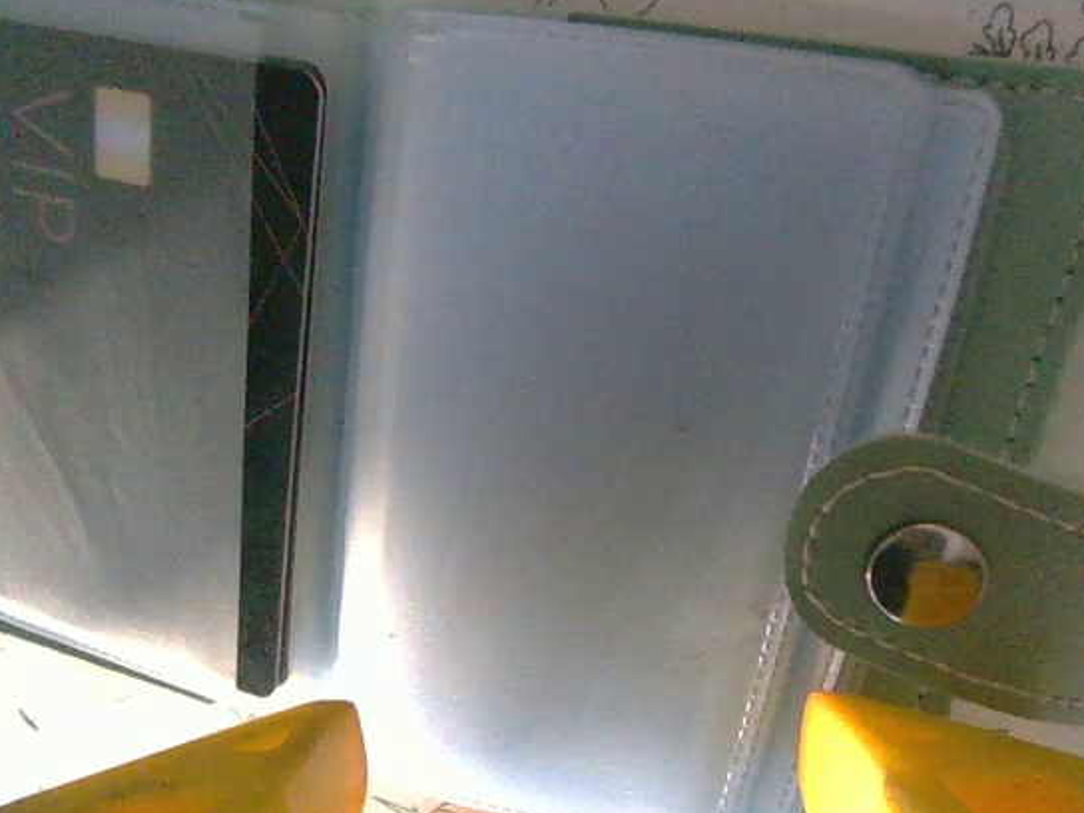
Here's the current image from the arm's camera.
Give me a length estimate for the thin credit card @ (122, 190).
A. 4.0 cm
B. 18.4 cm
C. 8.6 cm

C

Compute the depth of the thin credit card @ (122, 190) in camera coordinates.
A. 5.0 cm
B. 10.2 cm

B

